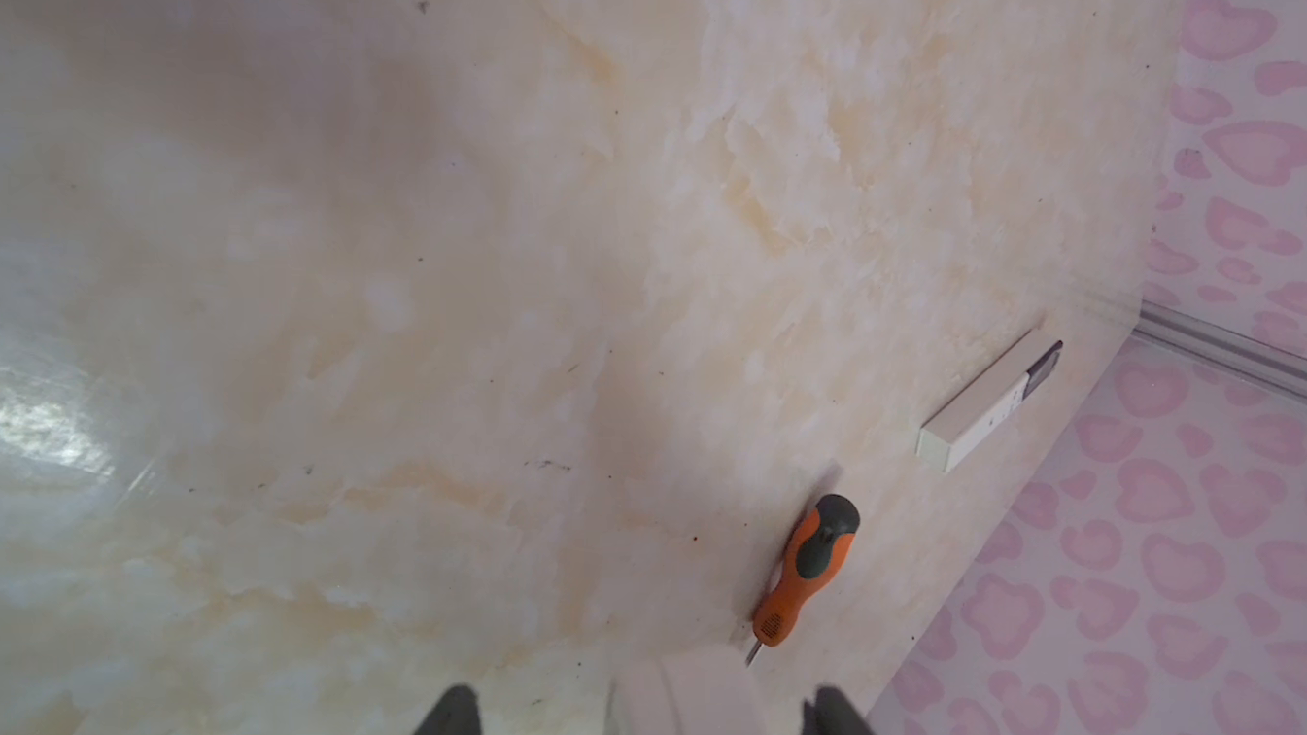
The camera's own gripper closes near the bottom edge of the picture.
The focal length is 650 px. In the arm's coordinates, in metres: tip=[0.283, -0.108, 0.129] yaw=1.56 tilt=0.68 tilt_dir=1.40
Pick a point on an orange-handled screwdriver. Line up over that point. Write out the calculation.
Orange-handled screwdriver: at (815, 553)
Spot straight below the gripper: (343, 350)
Gap right in the image ≈ 0.216 m
Gap up in the image ≈ -0.206 m
Image right, in the arm's axes = (cos(yaw), sin(yaw)) = (cos(1.56), sin(1.56)) = (0.011, 1.000)
Image up, in the arm's axes = (-sin(yaw), cos(yaw)) = (-1.000, 0.011)
Move = gap right × image right + gap up × image up = 0.216 × (0.011, 1.000) + (-0.206) × (-1.000, 0.011) = (0.208, 0.214) m
New position = tip + move = (0.283, -0.108) + (0.208, 0.214) = (0.491, 0.106) m
Distance to move = √(0.208² + 0.214²) = 0.298 m
Lined up already (within 0.02 m)? 0.298 ≥ 0.02, so no
